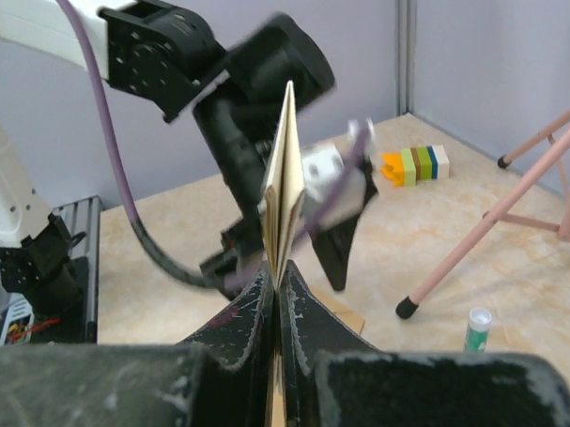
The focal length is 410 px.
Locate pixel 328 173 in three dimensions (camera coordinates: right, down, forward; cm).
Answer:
(2.7, -2.5, 25.4)

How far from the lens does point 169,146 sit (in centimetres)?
84.8

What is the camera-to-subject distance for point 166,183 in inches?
34.95

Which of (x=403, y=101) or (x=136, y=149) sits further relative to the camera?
(x=403, y=101)

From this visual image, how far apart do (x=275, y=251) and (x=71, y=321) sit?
0.551 metres

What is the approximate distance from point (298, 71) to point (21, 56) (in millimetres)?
619

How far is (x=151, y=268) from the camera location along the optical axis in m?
0.639

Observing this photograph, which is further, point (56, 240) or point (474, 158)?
point (474, 158)

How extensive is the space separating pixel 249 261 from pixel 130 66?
0.564ft

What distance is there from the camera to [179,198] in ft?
2.611

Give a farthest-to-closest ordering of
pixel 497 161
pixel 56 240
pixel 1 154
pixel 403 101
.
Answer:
1. pixel 403 101
2. pixel 497 161
3. pixel 56 240
4. pixel 1 154

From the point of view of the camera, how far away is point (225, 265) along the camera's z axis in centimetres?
31.8

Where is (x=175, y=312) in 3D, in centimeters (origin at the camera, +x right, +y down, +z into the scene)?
(-15.0, 13.5, 55.8)

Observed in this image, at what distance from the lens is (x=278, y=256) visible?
0.374ft

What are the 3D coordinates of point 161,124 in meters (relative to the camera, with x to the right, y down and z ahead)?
(-0.248, -0.180, 0.821)

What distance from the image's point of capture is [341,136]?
35.45 inches

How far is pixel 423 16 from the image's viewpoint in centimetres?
82.6

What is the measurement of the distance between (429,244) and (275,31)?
40.7cm

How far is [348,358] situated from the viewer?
33 mm

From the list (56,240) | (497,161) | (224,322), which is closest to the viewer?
(224,322)

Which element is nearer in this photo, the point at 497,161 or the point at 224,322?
the point at 224,322

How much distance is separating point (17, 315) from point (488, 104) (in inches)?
33.71

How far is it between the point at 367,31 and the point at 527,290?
625mm
